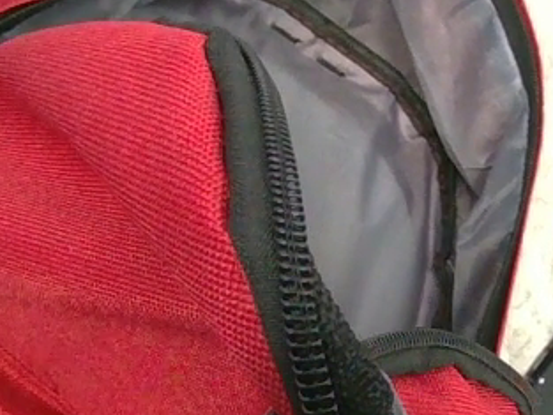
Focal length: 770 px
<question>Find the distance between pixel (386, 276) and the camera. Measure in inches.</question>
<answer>about 15 inches</answer>
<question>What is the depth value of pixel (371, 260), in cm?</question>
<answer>about 39 centimeters</answer>
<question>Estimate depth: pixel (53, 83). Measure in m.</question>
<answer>about 0.16 meters</answer>
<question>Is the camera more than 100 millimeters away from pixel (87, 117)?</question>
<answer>yes</answer>
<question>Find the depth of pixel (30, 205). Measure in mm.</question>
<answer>about 178 millimeters</answer>
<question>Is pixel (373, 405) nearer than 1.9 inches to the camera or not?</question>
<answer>no</answer>
